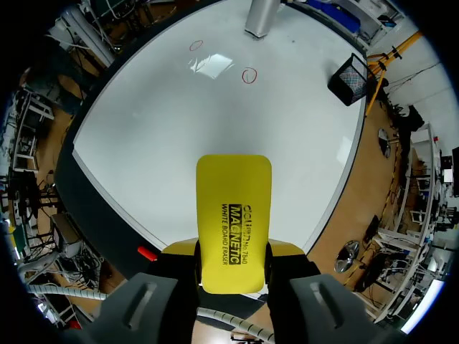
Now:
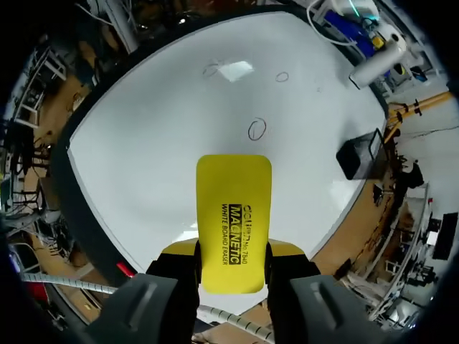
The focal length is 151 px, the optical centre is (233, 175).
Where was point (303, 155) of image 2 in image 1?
[297, 88]
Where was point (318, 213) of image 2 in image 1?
[332, 137]
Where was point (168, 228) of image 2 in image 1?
[187, 182]
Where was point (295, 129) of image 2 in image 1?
[282, 70]
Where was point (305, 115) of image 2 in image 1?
[287, 59]
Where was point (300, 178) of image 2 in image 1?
[302, 106]
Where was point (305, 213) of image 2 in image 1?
[320, 138]
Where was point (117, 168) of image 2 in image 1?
[125, 141]
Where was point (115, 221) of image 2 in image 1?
[129, 196]
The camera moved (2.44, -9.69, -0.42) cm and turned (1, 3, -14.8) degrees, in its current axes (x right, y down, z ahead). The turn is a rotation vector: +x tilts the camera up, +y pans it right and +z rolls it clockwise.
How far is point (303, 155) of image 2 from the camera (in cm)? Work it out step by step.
In image 1: (297, 88)
Lens distortion: too large to triangulate
Depth ≈ 26.3 cm
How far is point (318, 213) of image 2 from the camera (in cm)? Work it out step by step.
In image 1: (332, 137)
Lens distortion: too large to triangulate
Depth ≈ 26.4 cm
